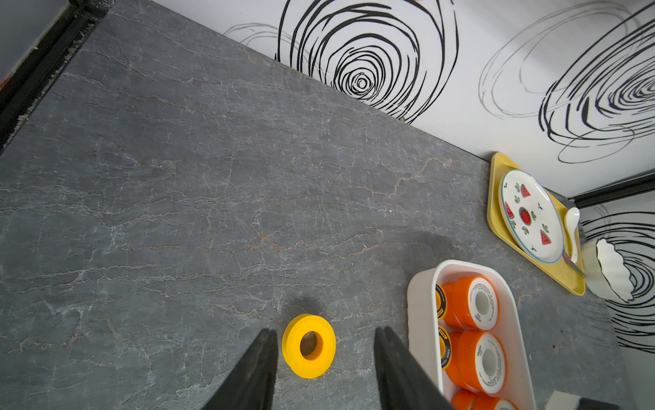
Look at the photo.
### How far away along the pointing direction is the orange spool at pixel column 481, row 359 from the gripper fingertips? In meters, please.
approximately 0.124 m

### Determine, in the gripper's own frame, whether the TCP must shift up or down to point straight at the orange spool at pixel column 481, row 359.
down

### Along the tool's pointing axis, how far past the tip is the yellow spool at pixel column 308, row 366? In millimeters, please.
approximately 85 mm

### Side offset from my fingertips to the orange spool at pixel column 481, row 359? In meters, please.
0.208 m right

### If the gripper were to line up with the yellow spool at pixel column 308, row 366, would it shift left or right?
left

